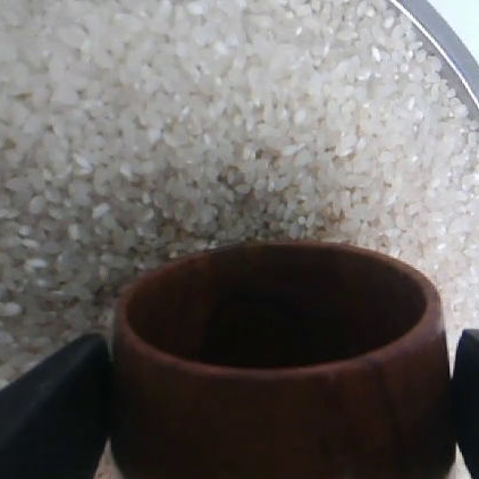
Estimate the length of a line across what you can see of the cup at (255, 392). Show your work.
True span ≈ 6.0 cm
Edges: (114, 392), (450, 392)
Span in the image = 450 − 114 = 336 px
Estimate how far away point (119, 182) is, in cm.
13.0
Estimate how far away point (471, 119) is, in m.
0.166
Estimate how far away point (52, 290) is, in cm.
12.9
